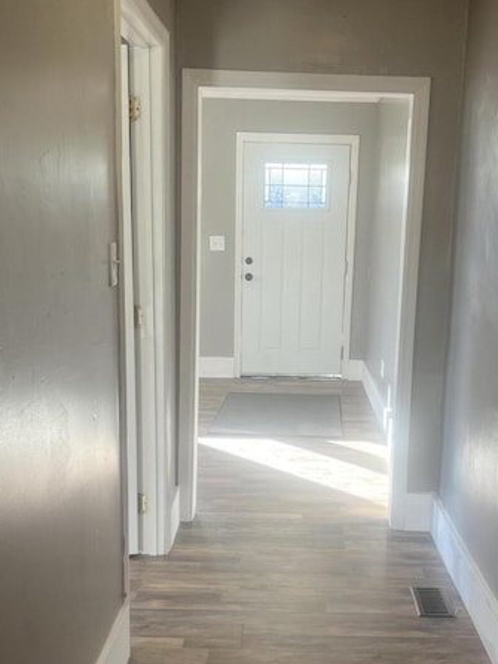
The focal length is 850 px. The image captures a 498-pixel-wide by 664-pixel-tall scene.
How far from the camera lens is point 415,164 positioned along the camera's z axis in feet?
12.6

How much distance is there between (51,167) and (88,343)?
0.50 metres

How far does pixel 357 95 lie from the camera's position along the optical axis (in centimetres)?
384

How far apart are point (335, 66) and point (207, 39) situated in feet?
1.82

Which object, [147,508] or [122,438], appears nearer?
[122,438]

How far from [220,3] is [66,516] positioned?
257cm

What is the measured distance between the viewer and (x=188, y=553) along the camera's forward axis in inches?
144

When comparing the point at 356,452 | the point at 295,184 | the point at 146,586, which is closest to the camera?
the point at 146,586

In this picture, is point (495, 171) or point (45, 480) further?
point (495, 171)

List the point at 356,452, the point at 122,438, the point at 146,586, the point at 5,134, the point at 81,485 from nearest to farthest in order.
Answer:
the point at 5,134
the point at 81,485
the point at 122,438
the point at 146,586
the point at 356,452

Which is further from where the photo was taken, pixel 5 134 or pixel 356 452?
pixel 356 452

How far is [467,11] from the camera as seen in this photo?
146 inches

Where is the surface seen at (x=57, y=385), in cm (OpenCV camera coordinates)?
(-42, 12, 190)

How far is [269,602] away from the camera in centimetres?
317

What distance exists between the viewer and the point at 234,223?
7.58m

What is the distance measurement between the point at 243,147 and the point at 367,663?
18.1 ft

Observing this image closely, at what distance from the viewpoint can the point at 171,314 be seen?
12.5 feet

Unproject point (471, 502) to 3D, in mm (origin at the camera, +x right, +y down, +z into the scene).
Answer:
(870, 666, 3222)

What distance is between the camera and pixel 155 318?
11.6 feet

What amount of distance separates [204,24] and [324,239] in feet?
12.9

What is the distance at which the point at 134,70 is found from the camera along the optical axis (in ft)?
11.1

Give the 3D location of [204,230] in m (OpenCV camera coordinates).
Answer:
(-0.38, -0.86, 7.60)

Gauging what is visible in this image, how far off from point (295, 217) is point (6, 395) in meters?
6.20
